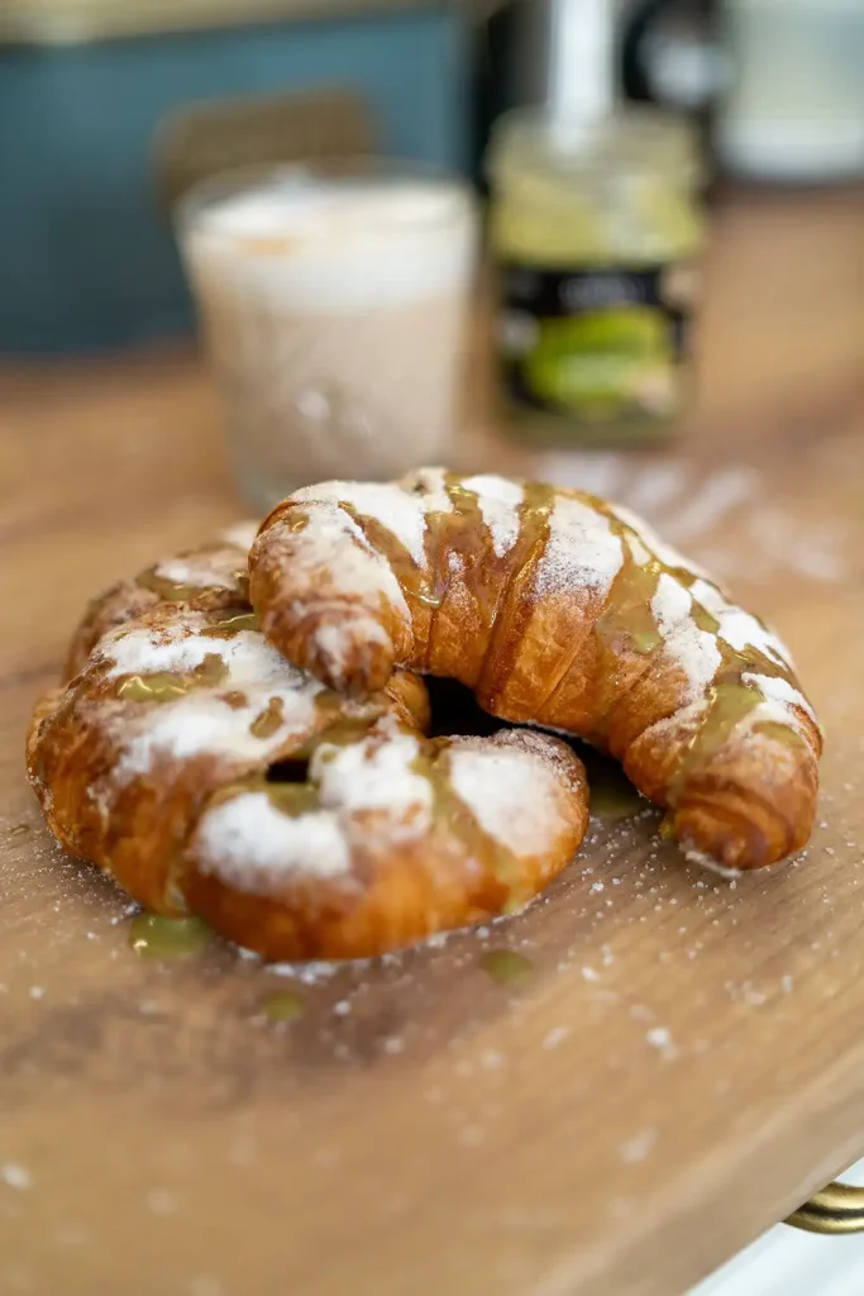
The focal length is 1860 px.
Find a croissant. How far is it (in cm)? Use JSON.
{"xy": [553, 641], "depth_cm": 39.2}
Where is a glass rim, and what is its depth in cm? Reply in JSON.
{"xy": [314, 174], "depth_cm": 58.7}
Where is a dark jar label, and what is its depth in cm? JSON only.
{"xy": [597, 338], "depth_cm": 55.5}
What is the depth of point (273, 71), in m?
0.643
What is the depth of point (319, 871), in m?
0.364
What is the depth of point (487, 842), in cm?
37.2
